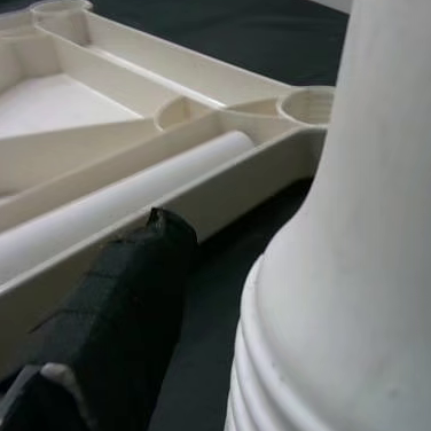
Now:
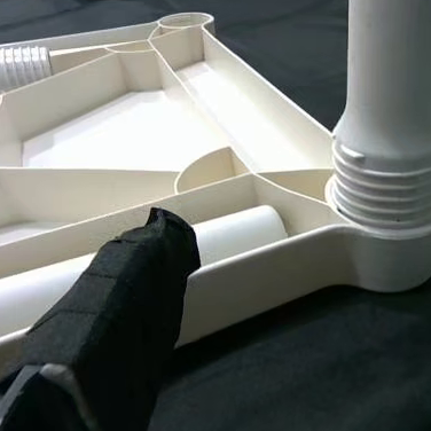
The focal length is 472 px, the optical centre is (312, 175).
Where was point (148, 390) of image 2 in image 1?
on the gripper
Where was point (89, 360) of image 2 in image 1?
on the gripper
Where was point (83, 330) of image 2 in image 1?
on the gripper
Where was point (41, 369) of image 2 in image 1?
on the gripper
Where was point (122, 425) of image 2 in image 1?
on the gripper
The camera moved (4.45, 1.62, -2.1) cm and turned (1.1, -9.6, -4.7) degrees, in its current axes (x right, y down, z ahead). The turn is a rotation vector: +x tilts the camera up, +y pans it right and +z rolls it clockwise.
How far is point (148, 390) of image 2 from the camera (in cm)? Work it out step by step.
In image 1: it moves with the camera, so can't triangulate
Depth ≈ 7.6 cm
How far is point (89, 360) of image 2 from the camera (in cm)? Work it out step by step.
In image 1: it moves with the camera, so can't triangulate
Depth ≈ 6.1 cm
